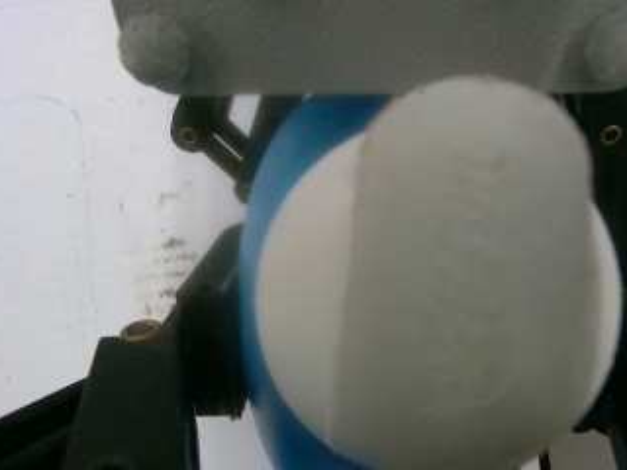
(1) Report the depth value at the white cap at (435, 273).
Solution: 5.6 cm
(2) Identify whichever of the point at (259, 302) and the point at (36, 288) lies farther from the camera.
Solution: The point at (36, 288)
(3) Which sits closer to the camera, the point at (624, 435) or the point at (24, 392), in this frame?
Solution: The point at (624, 435)
(4) Estimate depth: the point at (232, 279).
Solution: 8.2 cm
(5) camera to the point at (320, 406) distance pls
Solution: 6.4 cm
(6) Calculate the distance from the point at (232, 279) to the white cap at (435, 273).
Solution: 4.1 cm
(7) what depth is the point at (549, 437) at
Solution: 6.2 cm
